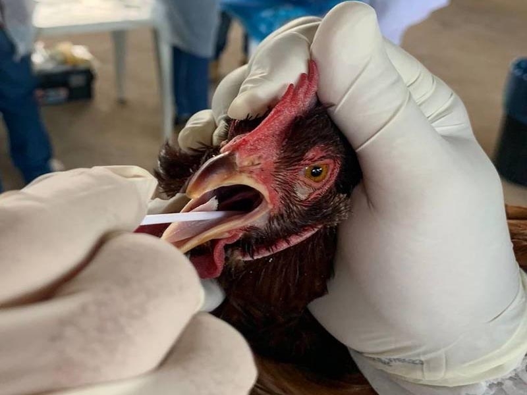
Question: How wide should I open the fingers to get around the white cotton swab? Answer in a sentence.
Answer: A grasp on the white cotton swab requires a jaw opening of about 0.3cm.

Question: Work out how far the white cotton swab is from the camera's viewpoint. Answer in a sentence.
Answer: The distance between the lens and the white cotton swab is 40.5cm.

